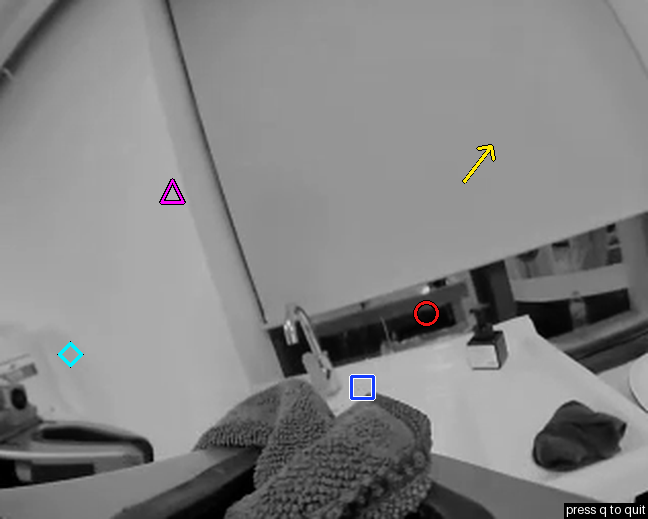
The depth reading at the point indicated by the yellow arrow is 837 mm.
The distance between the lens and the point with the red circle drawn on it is 1474 mm.
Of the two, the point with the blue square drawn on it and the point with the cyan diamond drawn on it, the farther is the point with the cyan diamond drawn on it.
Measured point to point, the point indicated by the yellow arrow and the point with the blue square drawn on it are 767 mm apart.
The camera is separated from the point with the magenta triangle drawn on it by 862 mm.
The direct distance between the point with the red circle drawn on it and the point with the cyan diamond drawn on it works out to 1655 mm.
